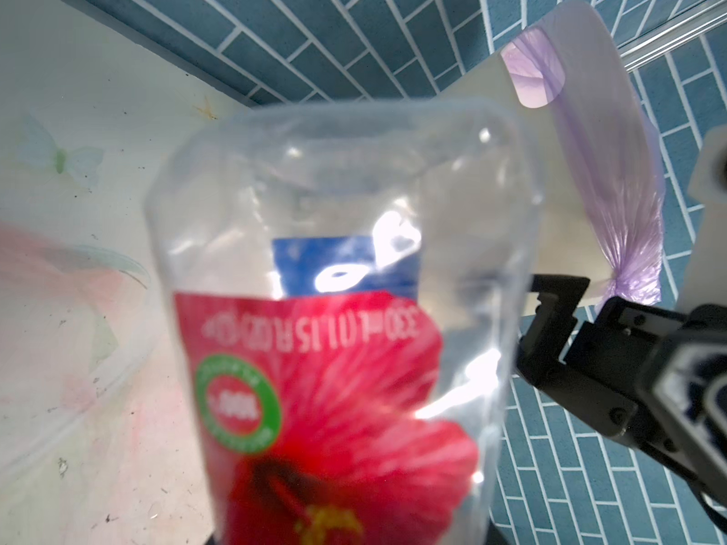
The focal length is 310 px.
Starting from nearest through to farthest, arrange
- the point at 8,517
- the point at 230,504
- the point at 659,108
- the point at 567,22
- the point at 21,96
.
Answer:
the point at 230,504
the point at 8,517
the point at 21,96
the point at 567,22
the point at 659,108

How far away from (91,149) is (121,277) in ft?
0.28

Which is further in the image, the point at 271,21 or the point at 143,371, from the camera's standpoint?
the point at 271,21

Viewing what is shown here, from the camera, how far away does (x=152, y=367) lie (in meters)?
0.20

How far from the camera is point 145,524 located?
0.17 m

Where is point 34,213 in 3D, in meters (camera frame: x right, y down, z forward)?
(-0.188, -0.032, 0.170)

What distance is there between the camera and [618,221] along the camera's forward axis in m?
0.22

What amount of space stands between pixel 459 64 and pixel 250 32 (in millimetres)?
293

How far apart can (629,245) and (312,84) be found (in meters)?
0.38

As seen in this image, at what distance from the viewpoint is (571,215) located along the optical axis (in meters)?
0.23

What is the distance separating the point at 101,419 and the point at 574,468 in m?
0.79

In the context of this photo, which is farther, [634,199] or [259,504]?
[634,199]

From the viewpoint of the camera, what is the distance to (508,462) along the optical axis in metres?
0.67

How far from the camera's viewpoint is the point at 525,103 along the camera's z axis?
0.24 meters

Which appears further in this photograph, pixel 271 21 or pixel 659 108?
pixel 659 108

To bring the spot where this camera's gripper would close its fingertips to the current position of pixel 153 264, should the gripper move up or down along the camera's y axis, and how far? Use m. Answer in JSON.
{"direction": "up", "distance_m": 0.063}

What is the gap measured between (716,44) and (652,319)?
0.66 metres

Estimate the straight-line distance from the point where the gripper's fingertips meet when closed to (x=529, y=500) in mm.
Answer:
789

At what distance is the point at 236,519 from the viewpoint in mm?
67

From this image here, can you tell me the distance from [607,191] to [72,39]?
383 mm

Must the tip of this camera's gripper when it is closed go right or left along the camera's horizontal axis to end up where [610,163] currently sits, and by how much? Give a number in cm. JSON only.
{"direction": "right", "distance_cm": 16.6}

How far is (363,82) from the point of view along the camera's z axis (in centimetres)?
43.9

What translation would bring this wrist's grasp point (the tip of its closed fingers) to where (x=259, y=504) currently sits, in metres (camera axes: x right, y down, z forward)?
(-0.020, -0.007, -0.022)

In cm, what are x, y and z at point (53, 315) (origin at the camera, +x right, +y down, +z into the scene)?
(-17.4, 2.2, 16.3)

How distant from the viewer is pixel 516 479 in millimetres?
663

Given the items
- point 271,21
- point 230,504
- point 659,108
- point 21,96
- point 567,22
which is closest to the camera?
point 230,504

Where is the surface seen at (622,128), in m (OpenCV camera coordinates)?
(0.163, -0.084, 0.208)
